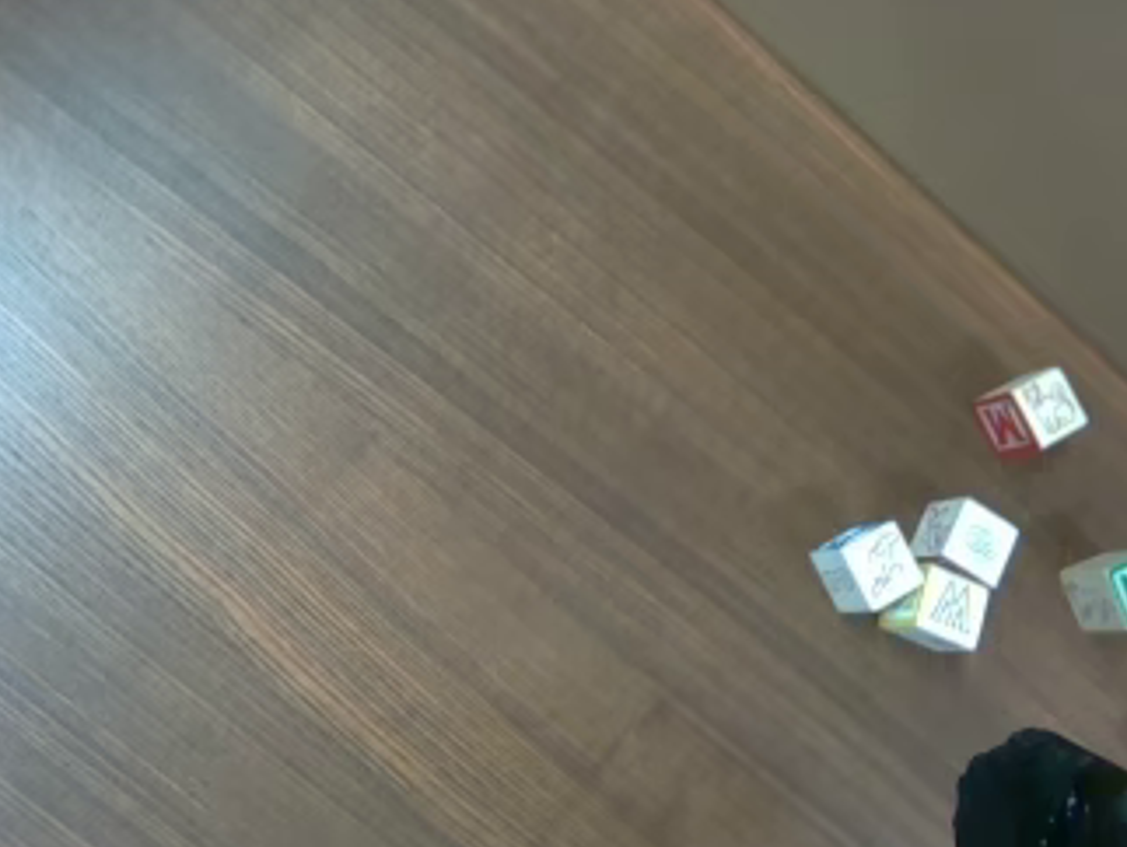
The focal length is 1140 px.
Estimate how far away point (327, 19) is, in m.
0.53
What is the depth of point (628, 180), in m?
0.54
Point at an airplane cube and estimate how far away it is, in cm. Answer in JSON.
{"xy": [866, 561], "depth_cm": 49.1}
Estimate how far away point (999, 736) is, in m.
0.52
